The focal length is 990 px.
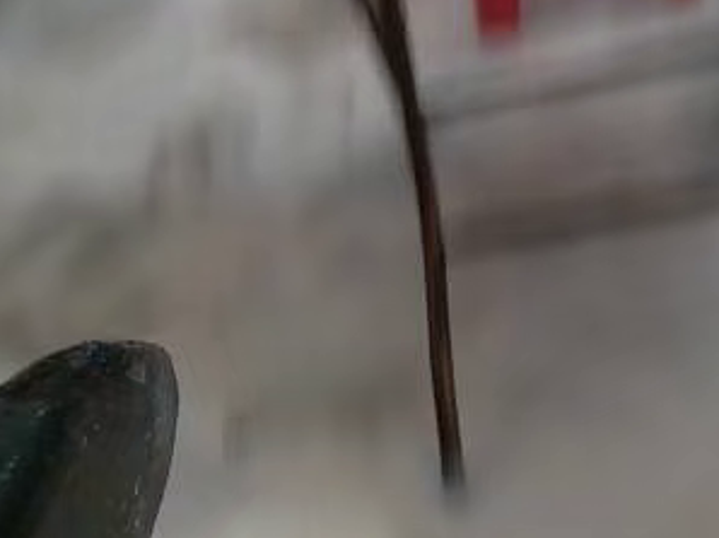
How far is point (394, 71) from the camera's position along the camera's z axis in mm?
956

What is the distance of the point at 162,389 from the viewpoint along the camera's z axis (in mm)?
102

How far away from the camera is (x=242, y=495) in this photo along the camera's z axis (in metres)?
1.016

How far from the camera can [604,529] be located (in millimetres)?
892

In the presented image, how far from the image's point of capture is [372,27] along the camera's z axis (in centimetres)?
94.3

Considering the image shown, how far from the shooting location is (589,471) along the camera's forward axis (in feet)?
3.065
